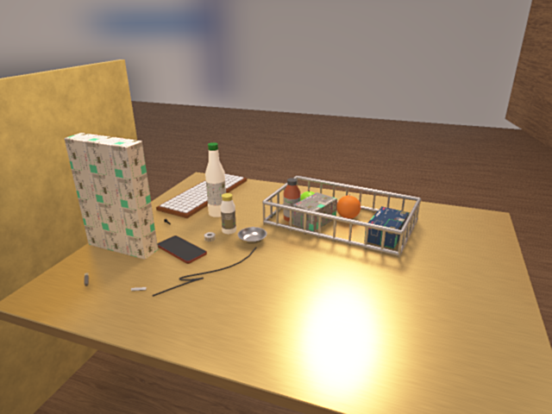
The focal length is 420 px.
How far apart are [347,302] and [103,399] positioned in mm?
1060

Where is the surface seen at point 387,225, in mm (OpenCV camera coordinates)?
(309, 51, 1154)

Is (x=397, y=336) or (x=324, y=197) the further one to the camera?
(x=324, y=197)

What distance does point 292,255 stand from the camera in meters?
1.11

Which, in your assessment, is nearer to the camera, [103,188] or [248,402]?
[103,188]

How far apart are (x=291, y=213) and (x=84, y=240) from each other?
830 millimetres

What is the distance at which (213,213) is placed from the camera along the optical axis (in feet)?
4.34

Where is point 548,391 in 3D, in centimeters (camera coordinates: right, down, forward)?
(46.9, 31.6, 71.5)

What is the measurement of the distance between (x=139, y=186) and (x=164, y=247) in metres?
0.20

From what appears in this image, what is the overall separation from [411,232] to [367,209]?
0.602 ft

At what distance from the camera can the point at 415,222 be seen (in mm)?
1253

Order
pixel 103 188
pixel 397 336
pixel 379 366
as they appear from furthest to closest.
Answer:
1. pixel 103 188
2. pixel 397 336
3. pixel 379 366

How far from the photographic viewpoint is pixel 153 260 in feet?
3.60

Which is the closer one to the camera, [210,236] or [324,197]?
[210,236]

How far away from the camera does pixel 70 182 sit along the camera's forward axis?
144.4cm

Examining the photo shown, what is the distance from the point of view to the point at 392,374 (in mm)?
750

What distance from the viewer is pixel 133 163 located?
1.00 meters

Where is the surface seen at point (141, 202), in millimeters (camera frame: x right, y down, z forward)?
(-340, -12, 1050)

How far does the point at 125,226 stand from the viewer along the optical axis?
3.551 feet

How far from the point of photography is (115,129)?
5.299 ft

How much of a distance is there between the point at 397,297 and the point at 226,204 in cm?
52.8

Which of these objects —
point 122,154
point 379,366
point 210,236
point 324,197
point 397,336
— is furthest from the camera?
point 324,197

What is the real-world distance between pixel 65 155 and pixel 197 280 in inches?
29.20
